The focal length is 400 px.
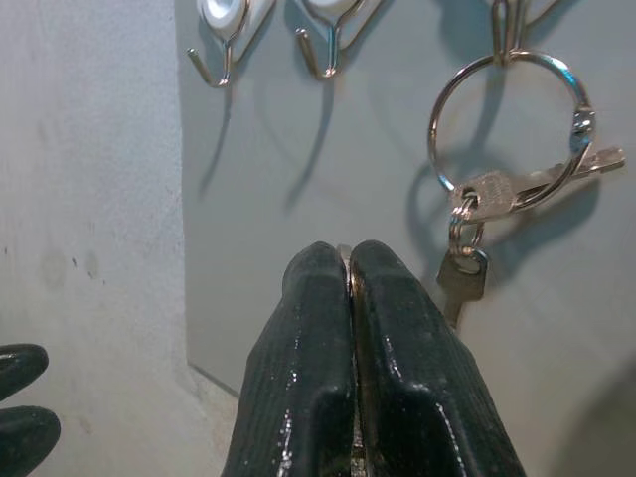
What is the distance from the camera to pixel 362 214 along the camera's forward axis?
0.525ft

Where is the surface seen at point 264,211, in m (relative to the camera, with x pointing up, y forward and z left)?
(0.010, 0.198, 0.026)

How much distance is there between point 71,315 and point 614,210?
1.608ft

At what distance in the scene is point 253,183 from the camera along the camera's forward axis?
201 mm

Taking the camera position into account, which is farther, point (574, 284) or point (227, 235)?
point (227, 235)

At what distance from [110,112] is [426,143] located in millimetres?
258

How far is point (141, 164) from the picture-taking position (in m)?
0.281

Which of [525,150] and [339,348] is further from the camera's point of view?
[525,150]

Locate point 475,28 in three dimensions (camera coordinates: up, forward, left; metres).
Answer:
(0.060, 0.121, -0.047)

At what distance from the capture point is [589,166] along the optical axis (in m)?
0.107

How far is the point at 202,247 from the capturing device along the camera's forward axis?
24.3 centimetres

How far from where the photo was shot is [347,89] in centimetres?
15.6

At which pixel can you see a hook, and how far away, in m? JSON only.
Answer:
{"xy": [507, 24], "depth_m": 0.114}

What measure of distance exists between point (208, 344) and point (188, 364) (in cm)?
3.7

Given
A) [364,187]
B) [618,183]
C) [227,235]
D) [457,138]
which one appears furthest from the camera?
[227,235]

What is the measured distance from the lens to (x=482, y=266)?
0.406 feet

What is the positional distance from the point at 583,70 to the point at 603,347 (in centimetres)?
7.5

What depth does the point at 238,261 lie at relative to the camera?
0.720 ft

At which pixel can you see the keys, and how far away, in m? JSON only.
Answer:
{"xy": [496, 188], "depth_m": 0.116}

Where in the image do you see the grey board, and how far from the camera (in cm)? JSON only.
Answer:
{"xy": [250, 238], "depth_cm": 20.9}
